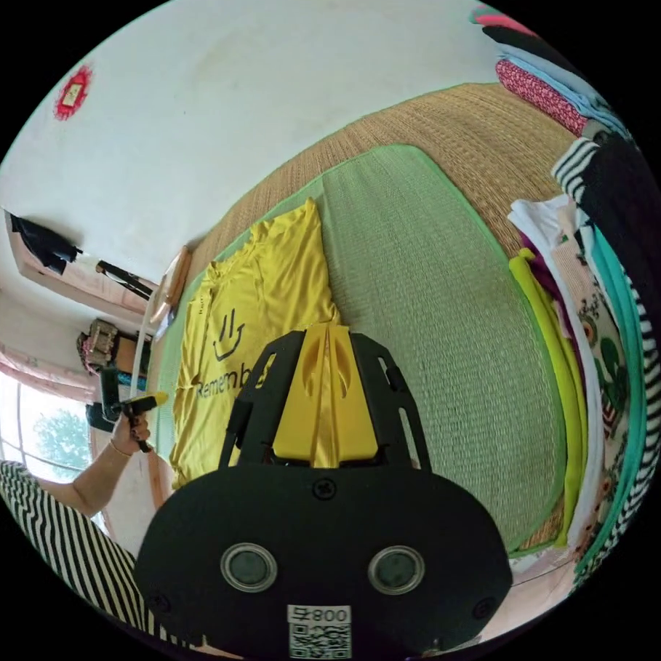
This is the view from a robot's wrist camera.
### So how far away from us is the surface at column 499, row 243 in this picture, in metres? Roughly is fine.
Roughly 0.22 m.

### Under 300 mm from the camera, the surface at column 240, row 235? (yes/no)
No.

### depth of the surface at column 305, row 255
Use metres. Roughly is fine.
About 0.42 m from the camera.

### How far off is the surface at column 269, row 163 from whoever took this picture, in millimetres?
Depth: 697 mm.

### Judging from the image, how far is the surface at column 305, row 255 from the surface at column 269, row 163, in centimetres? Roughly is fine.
I get 67 cm.

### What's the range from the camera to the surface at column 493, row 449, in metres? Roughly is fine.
Its depth is about 0.17 m.

